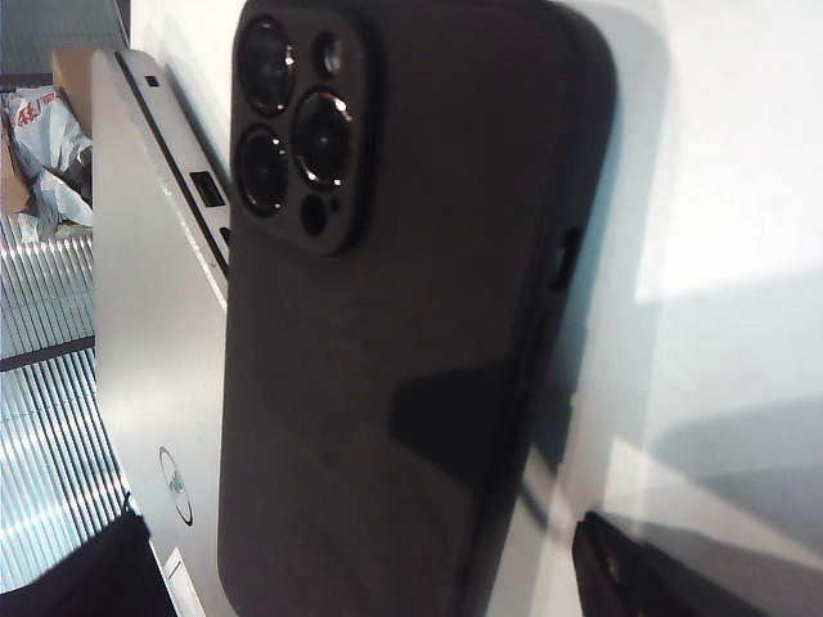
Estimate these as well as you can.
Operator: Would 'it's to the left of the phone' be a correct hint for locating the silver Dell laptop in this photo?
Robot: Yes.
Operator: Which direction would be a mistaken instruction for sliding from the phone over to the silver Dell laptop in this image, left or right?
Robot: Right.
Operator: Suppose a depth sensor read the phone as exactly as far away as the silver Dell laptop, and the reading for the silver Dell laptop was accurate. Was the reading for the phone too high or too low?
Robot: Too high.
